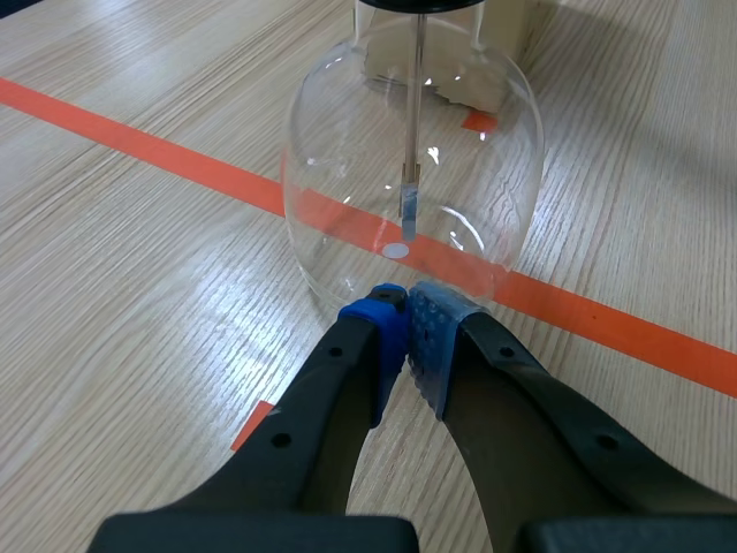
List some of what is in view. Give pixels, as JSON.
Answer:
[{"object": "glass flask", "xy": [411, 173]}]

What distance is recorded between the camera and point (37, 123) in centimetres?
27.1

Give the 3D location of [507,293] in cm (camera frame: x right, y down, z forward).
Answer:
(5.8, 0.3, 19.4)

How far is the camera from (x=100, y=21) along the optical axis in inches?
13.79

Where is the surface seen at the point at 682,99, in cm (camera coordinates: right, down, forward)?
(19.5, -11.7, 28.1)

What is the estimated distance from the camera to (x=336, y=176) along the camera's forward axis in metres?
0.24

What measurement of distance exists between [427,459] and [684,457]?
0.288ft

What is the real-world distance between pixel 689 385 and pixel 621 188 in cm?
11.0

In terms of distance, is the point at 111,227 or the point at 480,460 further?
the point at 111,227

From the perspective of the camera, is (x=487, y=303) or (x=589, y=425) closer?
(x=589, y=425)

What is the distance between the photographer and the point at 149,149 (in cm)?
25.5

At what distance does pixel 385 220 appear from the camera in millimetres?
217

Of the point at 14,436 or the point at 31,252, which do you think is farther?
the point at 31,252

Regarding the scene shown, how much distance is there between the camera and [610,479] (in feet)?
0.22

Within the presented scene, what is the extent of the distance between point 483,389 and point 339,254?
114 mm

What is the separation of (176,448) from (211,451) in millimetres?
12

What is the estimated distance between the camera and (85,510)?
14.5 centimetres

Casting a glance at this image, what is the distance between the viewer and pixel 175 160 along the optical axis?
248 mm
